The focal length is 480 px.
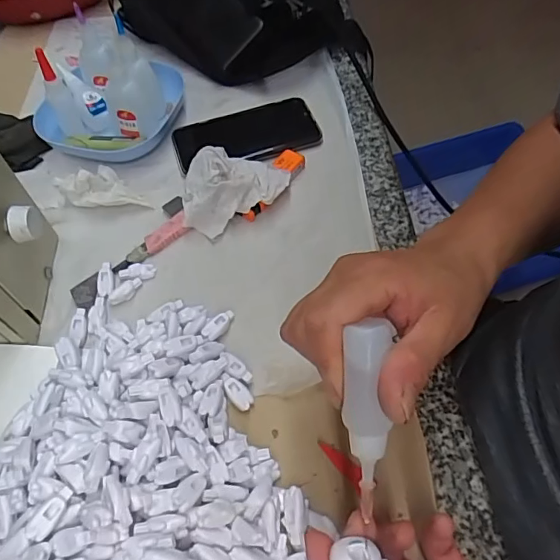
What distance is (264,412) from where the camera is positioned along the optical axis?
0.333m

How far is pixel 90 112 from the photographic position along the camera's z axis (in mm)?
476

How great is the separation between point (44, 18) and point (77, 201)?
1.142 ft

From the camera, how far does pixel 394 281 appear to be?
0.760 feet

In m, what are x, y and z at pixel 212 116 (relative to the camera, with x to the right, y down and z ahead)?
(-0.069, -0.166, 0.483)

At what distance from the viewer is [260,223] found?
0.416 m

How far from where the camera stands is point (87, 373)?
32.8cm

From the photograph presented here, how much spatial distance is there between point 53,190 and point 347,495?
0.365 metres

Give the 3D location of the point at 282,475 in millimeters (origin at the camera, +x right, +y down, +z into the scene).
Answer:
(1, 124, 311)

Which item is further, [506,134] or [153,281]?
[506,134]

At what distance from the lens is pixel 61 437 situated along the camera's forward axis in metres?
0.289

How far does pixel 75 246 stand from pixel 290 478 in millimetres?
267

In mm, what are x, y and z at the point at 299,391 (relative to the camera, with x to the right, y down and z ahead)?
(13, 76, 336)

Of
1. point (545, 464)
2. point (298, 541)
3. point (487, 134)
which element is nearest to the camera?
point (298, 541)

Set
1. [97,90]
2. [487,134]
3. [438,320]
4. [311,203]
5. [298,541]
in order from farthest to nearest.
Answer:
[487,134] → [97,90] → [311,203] → [298,541] → [438,320]

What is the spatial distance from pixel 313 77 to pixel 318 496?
0.404 meters

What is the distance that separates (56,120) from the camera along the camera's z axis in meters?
0.494

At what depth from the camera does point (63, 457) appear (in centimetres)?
27.7

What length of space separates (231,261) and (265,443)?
146 millimetres

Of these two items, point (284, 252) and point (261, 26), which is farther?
point (261, 26)

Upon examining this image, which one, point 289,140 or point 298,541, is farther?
point 289,140

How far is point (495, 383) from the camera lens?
0.361m

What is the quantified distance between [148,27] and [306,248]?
0.355m
